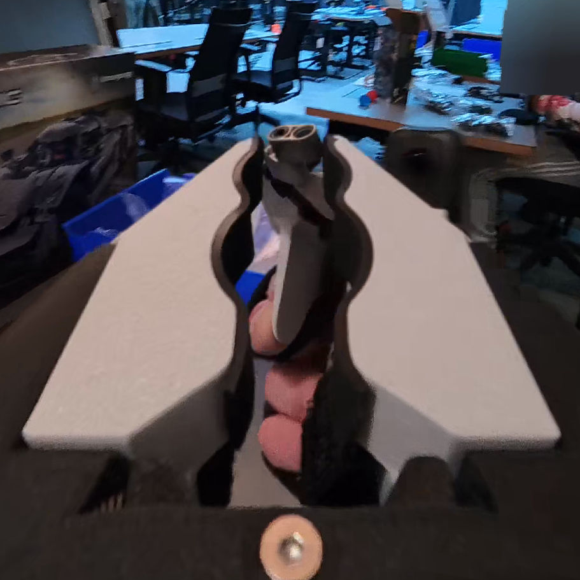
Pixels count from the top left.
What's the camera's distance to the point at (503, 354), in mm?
It's roughly 76 mm from the lens.
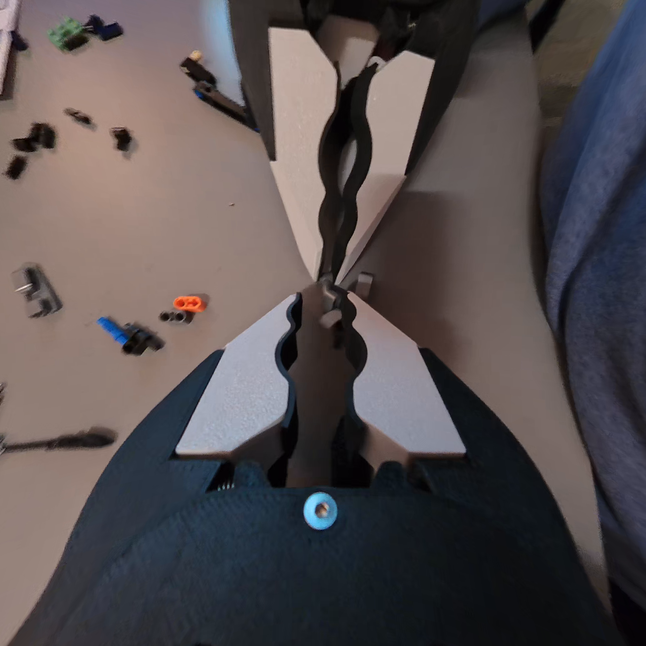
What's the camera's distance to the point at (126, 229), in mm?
It's roughly 174 mm from the lens.
